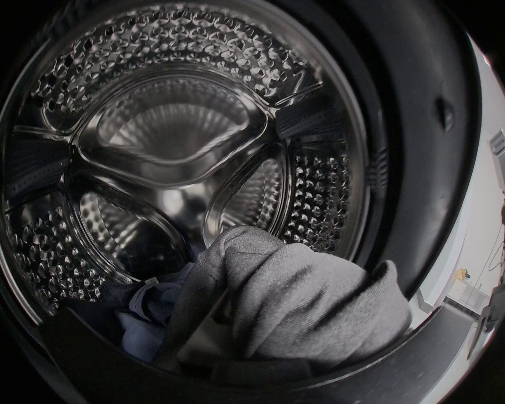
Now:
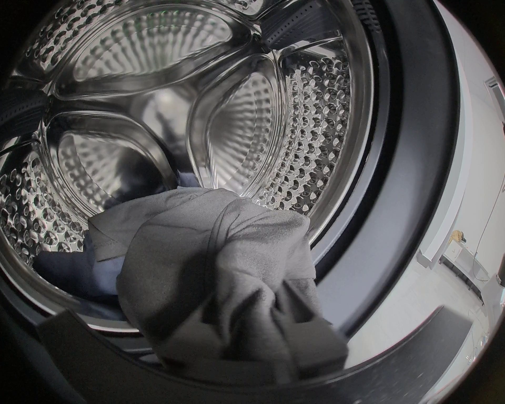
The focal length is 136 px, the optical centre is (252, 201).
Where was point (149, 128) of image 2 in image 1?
[170, 214]
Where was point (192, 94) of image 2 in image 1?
[210, 187]
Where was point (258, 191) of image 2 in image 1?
hidden
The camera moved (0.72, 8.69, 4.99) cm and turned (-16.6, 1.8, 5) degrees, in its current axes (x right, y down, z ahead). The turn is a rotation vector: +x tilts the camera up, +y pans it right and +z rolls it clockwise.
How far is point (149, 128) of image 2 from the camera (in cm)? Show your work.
In image 1: (170, 214)
Lens distortion: too large to triangulate
Estimated depth ≈ 16.5 cm
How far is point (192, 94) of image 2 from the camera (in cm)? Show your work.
In image 1: (210, 187)
Lens distortion: too large to triangulate
Estimated depth ≈ 16.9 cm
